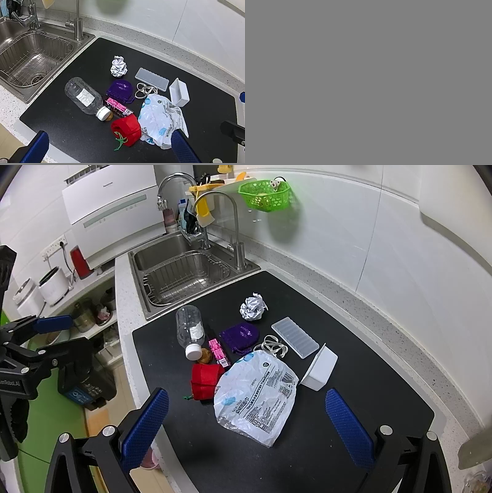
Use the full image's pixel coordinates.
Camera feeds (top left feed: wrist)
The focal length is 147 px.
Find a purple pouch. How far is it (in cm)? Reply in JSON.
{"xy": [121, 90], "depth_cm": 42.2}
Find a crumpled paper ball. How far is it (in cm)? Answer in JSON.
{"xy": [119, 66], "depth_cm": 43.3}
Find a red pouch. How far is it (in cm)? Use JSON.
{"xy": [127, 130], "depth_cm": 30.4}
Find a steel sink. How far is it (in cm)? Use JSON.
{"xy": [23, 55], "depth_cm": 64.0}
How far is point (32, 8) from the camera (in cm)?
54.6
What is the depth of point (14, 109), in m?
0.353
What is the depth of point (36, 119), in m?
0.342
